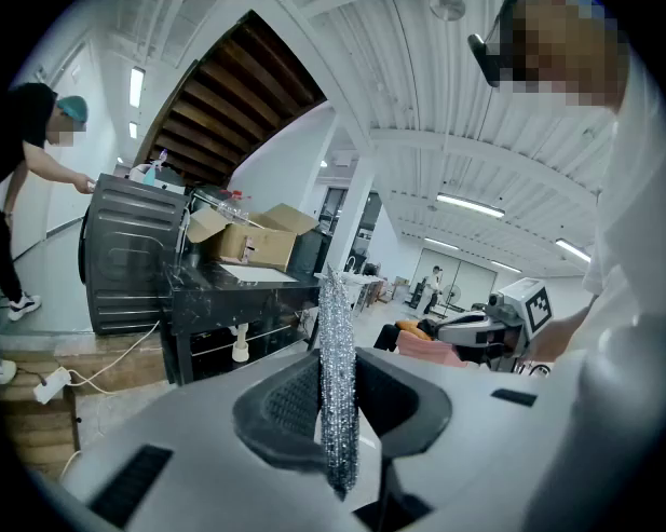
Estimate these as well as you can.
How far is the spot at pixel (363, 169) beyond the spot at pixel (450, 140) as seen from the camera?
A: 1.84 m
B: 0.86 m
C: 3.92 m
-> B
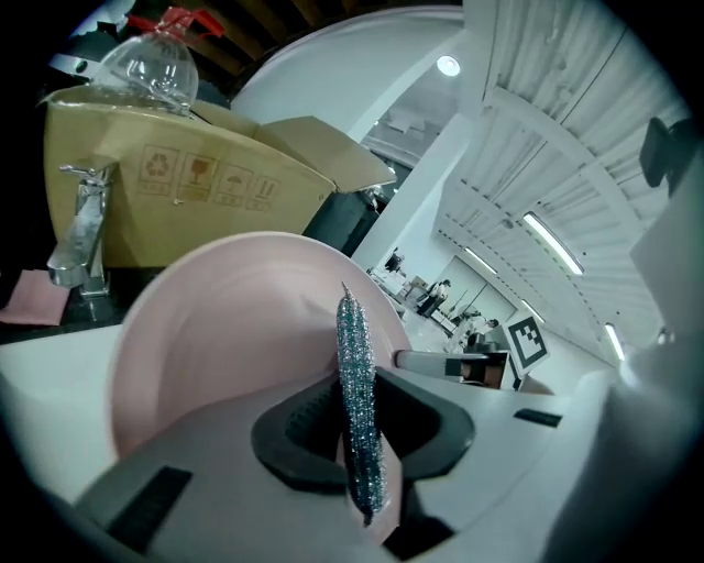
How far is the spot at pixel (487, 199) beyond the spot at pixel (440, 384) as seen from the camera?
A: 1.00 m
B: 4.58 m
C: 9.78 m
D: 2.14 m
-> D
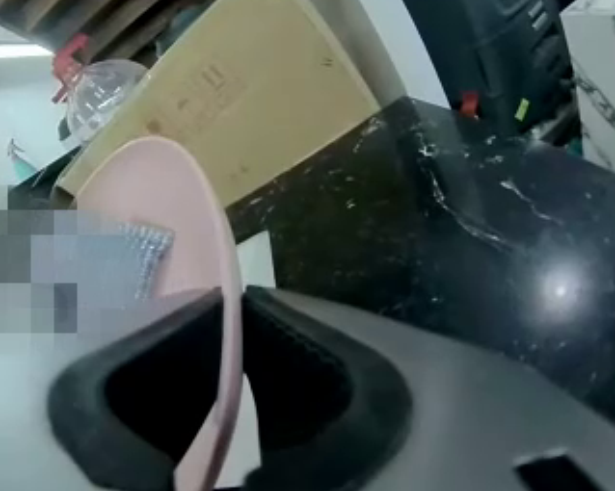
How far is the spot at pixel (66, 54) beyond the spot at pixel (475, 120) as seen from the camera?
A: 0.08 m
B: 0.17 m
C: 0.71 m
D: 0.35 m
-> A
